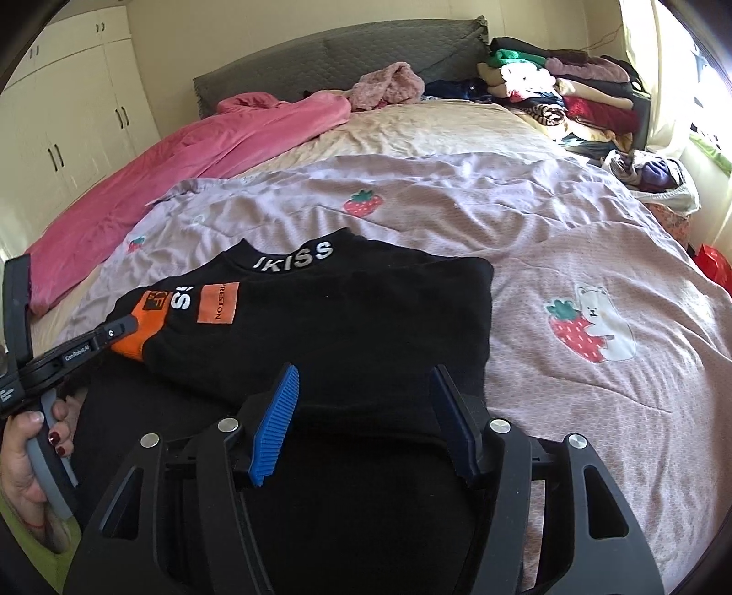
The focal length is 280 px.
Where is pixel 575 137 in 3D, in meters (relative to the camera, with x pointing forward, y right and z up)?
(0.937, 1.075, 0.827)

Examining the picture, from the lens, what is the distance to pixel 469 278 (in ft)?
0.705

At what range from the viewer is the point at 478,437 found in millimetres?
70

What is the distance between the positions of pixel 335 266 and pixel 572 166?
494 millimetres

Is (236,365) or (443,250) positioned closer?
(236,365)

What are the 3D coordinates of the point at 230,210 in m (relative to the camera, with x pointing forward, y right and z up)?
(0.422, -0.226, 0.152)

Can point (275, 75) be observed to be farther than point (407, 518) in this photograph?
Yes

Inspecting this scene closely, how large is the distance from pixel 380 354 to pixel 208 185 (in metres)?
0.737

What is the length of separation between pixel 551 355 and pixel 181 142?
1207 millimetres

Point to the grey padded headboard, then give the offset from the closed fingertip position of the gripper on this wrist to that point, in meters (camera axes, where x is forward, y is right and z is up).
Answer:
[320, 60], offset (1.227, -0.291, 1.651)

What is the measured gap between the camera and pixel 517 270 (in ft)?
0.782

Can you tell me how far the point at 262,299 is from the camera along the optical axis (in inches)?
9.91

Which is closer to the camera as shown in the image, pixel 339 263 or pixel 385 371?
pixel 385 371

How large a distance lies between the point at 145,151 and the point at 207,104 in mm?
1133

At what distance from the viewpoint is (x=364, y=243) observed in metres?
0.280

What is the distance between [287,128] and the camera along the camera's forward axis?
2.584ft

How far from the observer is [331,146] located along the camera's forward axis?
71.3 cm

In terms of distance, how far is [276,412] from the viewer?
8.8cm

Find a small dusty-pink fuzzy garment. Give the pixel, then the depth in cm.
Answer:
(389,85), 119.0 cm
